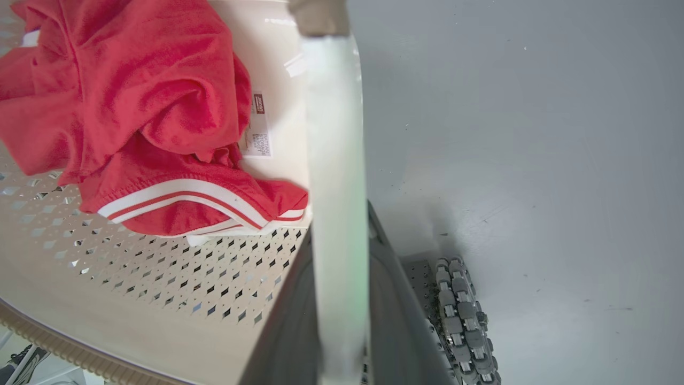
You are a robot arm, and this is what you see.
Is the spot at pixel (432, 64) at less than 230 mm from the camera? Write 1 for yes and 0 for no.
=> 0
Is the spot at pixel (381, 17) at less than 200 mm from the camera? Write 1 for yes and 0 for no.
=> 0
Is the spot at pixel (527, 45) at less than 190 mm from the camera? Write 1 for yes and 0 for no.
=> 0
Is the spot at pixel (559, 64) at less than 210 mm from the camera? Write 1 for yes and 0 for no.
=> 0
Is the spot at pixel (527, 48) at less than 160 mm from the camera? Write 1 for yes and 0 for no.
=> 0
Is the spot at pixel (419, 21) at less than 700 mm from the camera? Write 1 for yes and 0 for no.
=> 1
